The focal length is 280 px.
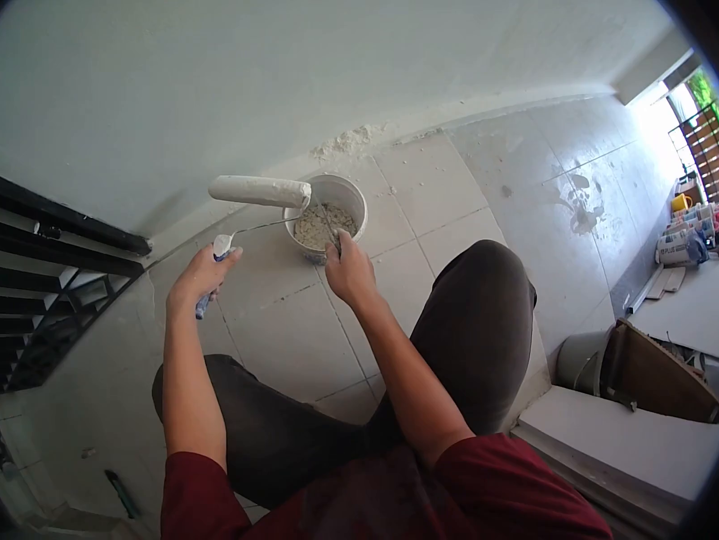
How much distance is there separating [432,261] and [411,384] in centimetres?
49.6

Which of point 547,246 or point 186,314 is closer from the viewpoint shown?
point 186,314

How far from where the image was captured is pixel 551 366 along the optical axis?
2.626ft

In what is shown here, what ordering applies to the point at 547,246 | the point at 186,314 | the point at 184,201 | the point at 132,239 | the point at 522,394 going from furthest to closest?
the point at 547,246, the point at 522,394, the point at 184,201, the point at 132,239, the point at 186,314

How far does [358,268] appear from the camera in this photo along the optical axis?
41.3cm

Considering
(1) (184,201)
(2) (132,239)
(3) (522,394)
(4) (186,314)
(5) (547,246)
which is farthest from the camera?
(5) (547,246)

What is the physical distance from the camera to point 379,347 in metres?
0.380

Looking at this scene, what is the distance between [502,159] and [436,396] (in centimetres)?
95.7

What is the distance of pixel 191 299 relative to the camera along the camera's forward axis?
34.7cm

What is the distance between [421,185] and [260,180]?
49.7 cm

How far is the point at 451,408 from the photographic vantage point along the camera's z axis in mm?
321

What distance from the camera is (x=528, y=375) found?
29.39 inches

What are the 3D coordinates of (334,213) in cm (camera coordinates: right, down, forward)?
(-6.9, -15.8, 75.9)

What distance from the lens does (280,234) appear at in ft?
2.517

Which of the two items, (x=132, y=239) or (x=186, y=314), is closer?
(x=186, y=314)

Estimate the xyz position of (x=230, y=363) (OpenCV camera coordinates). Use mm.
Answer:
(-222, 164, 424)

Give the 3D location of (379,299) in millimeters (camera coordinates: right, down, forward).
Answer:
(30, 42, 403)

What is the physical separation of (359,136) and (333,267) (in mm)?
543

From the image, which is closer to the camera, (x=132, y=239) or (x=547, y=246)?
(x=132, y=239)

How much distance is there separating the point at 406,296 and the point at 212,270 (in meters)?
0.510

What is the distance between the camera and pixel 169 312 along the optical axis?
13.11 inches

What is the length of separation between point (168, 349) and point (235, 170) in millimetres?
549

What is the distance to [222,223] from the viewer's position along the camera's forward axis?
710 millimetres
